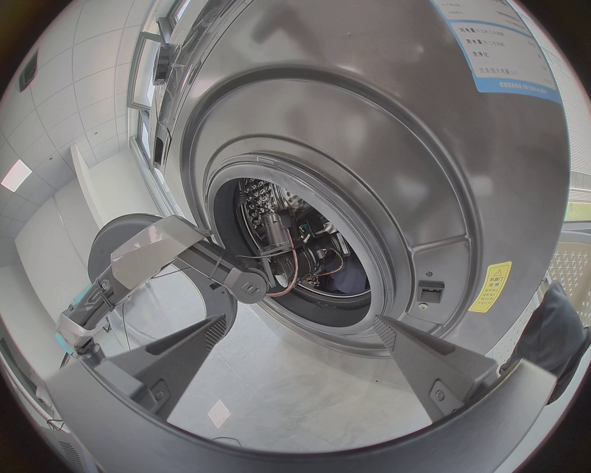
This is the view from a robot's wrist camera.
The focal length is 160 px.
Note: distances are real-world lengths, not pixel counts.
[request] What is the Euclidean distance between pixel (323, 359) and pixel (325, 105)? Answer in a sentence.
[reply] The vector from pixel (323, 359) to pixel (325, 105) has a length of 61.2 centimetres.
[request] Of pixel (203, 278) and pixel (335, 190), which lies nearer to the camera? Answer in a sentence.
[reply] In this photo, of pixel (203, 278) and pixel (335, 190), the one closer to the camera is pixel (335, 190).
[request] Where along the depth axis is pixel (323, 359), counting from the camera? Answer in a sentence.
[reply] From where the picture was taken, pixel (323, 359) is about 44.4 centimetres away.
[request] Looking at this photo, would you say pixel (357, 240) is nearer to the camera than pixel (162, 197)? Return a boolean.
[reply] True
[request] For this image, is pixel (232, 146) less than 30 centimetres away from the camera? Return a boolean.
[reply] True
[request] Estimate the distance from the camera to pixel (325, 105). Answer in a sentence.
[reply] The range from the camera to pixel (325, 105) is 7.8 centimetres.
